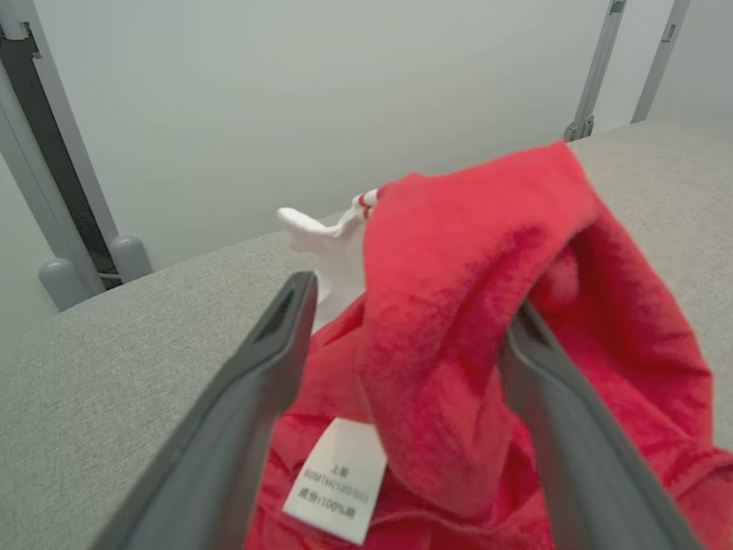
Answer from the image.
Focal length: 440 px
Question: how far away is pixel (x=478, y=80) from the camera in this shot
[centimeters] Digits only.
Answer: 76.3

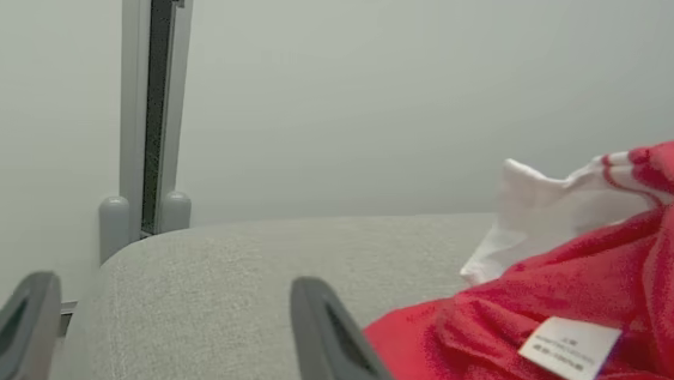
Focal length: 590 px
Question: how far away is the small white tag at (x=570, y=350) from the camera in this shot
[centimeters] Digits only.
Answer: 23.5

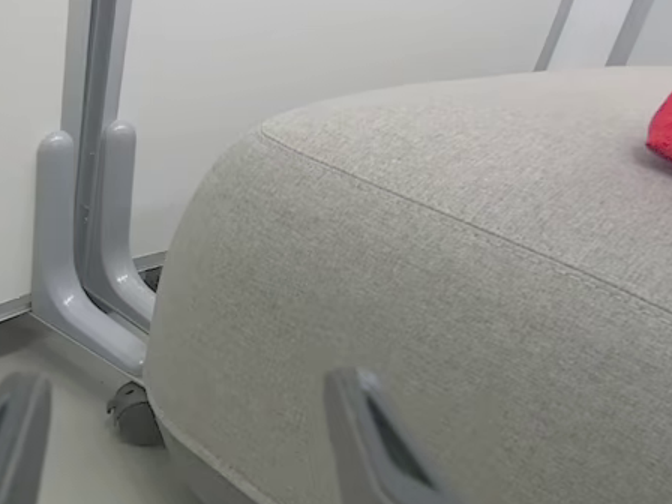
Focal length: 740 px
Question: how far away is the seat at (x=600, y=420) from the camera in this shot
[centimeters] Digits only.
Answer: 33.3

